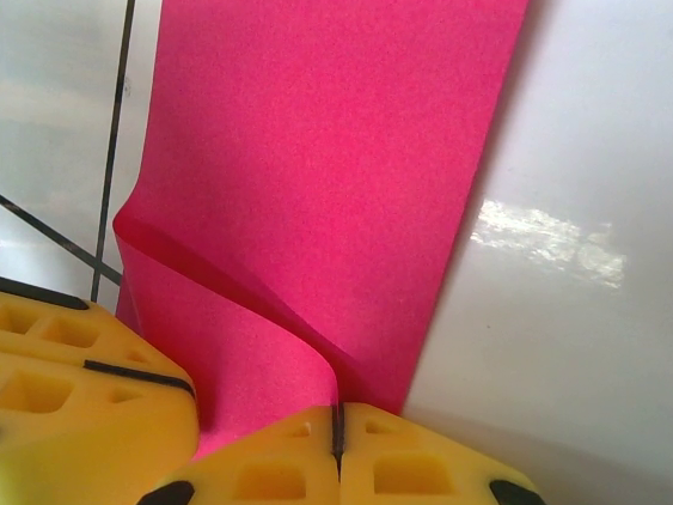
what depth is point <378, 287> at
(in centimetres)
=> About 9 centimetres
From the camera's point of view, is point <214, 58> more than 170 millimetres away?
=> No
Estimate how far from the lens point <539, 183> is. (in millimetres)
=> About 73 millimetres
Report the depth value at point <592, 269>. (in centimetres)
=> About 7 centimetres
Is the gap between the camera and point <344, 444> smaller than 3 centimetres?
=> No
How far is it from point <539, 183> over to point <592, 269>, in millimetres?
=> About 15 millimetres
